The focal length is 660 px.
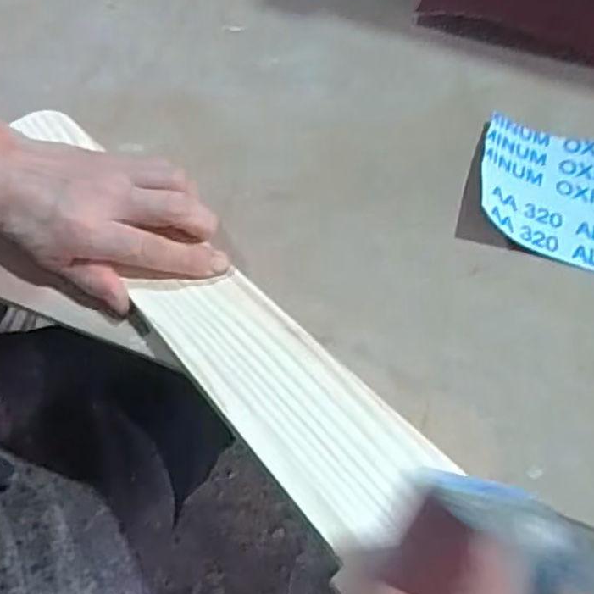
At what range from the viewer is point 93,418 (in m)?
0.509

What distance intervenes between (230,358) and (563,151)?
25.4cm

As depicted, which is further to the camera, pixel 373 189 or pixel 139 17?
pixel 139 17

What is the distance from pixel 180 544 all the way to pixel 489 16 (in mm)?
825

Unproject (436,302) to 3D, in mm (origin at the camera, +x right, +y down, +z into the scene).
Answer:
(77, 3, 365)

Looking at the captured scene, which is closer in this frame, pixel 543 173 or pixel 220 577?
pixel 543 173

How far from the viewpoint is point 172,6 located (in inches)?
18.97

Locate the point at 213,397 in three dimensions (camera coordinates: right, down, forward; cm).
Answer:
(-4.0, 4.8, 31.8)

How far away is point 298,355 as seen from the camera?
1.086 ft

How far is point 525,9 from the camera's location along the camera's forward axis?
18.40 inches

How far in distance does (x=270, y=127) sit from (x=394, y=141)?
8.0 centimetres

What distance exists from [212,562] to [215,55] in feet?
2.482

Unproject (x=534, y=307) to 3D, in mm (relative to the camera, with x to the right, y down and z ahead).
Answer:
(132, 6, 368)

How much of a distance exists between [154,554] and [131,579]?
0.108 feet

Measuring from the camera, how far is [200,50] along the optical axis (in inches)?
18.03

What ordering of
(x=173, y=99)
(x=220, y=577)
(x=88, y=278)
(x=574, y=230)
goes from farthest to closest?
1. (x=220, y=577)
2. (x=173, y=99)
3. (x=574, y=230)
4. (x=88, y=278)

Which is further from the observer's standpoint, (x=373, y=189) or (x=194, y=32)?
(x=194, y=32)

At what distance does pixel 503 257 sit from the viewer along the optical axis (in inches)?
14.99

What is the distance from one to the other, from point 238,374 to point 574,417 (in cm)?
17.1

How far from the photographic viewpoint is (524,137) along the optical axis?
0.421 metres

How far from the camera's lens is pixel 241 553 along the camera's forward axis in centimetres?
97.3

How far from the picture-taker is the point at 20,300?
0.354 metres

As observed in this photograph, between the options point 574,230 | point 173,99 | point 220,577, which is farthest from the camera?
point 220,577
